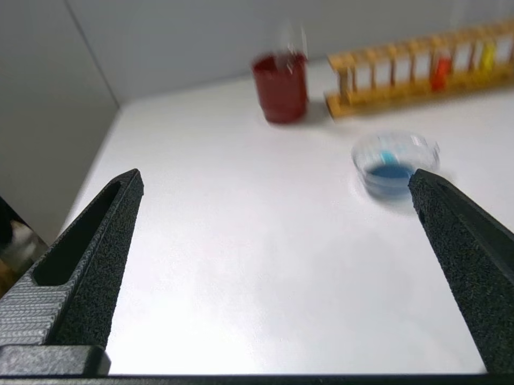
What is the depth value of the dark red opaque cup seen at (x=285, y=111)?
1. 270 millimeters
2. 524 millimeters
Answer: 2
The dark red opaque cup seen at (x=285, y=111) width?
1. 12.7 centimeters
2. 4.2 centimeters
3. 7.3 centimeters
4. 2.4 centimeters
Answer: 3
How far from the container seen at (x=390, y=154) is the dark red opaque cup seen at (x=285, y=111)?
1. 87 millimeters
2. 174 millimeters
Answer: 2
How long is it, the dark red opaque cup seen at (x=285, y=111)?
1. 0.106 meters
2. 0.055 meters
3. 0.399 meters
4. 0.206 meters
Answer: 1
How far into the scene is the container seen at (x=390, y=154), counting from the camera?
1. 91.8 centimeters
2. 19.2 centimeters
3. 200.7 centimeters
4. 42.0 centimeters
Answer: 4
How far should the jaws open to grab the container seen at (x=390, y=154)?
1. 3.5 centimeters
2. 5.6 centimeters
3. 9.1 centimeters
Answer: 3
